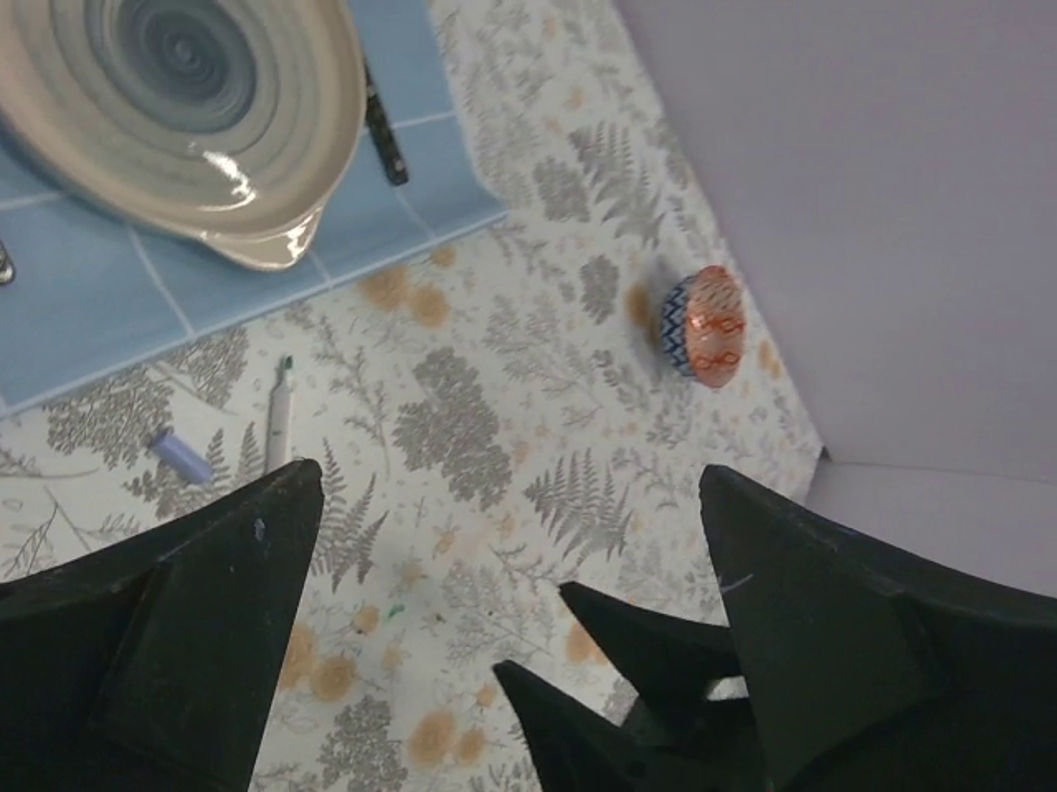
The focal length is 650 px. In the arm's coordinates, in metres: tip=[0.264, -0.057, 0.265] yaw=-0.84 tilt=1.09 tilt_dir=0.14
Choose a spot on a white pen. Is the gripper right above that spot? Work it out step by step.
White pen: at (276, 449)
Where the gripper would land: (144, 419)
Gap right in the image ~ 0.066 m
Gap up in the image ~ -0.020 m
Image right, in the arm's axes = (cos(yaw), sin(yaw)) = (cos(-0.84), sin(-0.84)) = (0.667, -0.745)
Image up, in the arm's axes = (-sin(yaw), cos(yaw)) = (0.745, 0.667)
Move = gap right * image right + gap up * image up = 0.066 * (0.667, -0.745) + (-0.020) * (0.745, 0.667) = (0.029, -0.063) m
New position = tip + move = (0.264, -0.057) + (0.029, -0.063) = (0.293, -0.120) m
Length of the move = sqrt(0.029**2 + (-0.063)**2) = 0.069 m
Lined up (within 0.02 m)? 0.069 >= 0.02, so no
